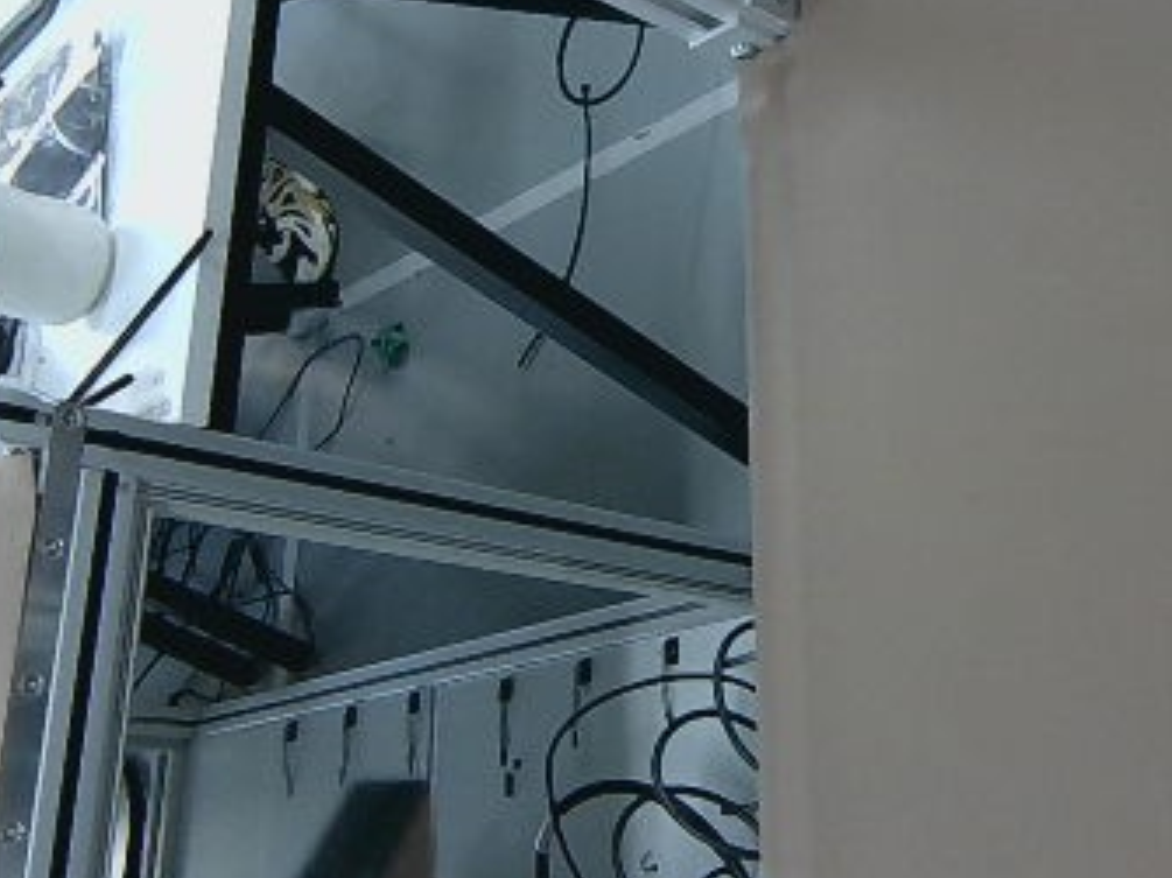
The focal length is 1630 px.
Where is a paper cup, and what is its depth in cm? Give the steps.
Position in the image: (26, 257)
Edges: (8, 318), (35, 198)
Apparent size = √((35 - 8)² + (318 - 198)²) = 123 px
Actual size ≈ 8.0 cm
Distance from the camera = focal length · actual size / apparent size = 1630 · 8.0 / 123 = 106.0 cm
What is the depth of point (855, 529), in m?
0.529
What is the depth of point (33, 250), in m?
1.062
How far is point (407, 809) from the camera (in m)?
0.127
